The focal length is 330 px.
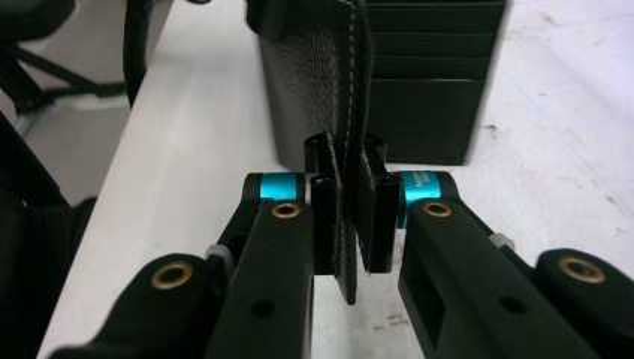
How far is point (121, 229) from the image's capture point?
0.183 m

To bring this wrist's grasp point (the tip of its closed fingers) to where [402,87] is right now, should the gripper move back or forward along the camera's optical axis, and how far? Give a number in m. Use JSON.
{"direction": "forward", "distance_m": 0.063}

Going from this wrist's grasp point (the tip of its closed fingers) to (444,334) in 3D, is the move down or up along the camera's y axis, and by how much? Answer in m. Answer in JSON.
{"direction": "down", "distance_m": 0.023}

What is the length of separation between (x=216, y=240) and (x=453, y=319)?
141 millimetres

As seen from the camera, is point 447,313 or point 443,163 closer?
point 447,313

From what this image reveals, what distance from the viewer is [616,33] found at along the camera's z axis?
0.914 feet

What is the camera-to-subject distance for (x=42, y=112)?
4.281 ft

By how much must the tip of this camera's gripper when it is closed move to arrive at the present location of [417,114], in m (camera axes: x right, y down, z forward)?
(0.048, -0.043, 0.070)

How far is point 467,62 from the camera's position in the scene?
0.535 ft

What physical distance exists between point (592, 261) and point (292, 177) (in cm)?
7.1

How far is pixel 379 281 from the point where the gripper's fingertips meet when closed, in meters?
0.064

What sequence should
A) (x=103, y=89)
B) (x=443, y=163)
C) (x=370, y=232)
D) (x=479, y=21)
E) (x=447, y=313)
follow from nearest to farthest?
(x=447, y=313), (x=370, y=232), (x=479, y=21), (x=443, y=163), (x=103, y=89)

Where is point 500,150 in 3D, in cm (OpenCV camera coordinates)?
(11.5, -1.8, 20.3)

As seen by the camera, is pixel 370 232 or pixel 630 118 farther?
pixel 630 118

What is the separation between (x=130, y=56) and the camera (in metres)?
0.267

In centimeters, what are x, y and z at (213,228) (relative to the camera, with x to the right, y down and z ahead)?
(-5.7, 2.7, 17.9)

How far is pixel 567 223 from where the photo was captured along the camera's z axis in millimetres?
168

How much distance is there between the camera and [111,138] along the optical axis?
1.192 metres

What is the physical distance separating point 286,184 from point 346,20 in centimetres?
4.6

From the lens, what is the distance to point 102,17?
1828mm

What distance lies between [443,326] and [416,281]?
1.9 cm

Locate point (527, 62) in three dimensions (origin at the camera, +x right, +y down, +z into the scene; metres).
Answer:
(0.170, -0.094, 0.260)

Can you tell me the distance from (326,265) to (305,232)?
0.086ft

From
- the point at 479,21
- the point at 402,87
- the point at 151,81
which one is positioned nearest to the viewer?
the point at 479,21

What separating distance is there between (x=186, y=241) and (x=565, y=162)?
225mm

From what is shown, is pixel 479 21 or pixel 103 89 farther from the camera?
pixel 103 89

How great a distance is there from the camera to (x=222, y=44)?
30.6 centimetres
